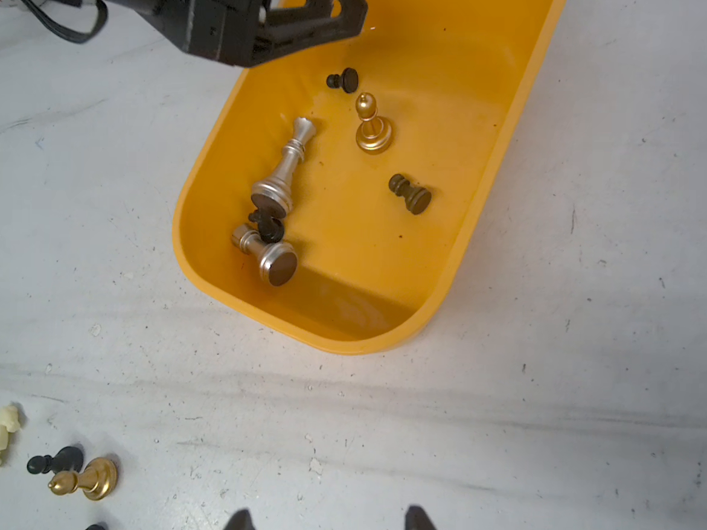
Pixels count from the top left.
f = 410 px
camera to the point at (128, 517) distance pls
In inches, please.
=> Approximately 9.6 inches.
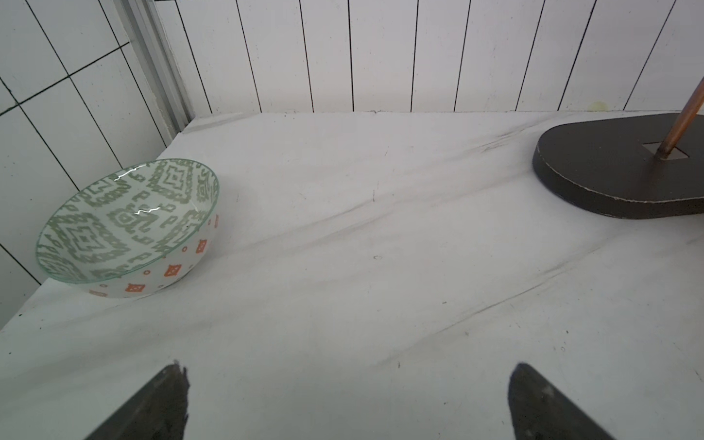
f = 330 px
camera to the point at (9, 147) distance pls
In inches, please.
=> Approximately 10.2 inches.
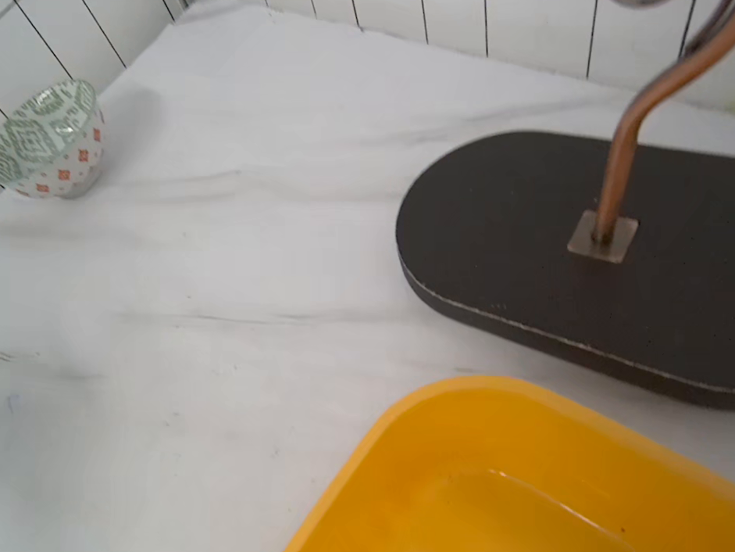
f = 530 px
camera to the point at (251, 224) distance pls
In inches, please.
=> Approximately 15.1 inches.
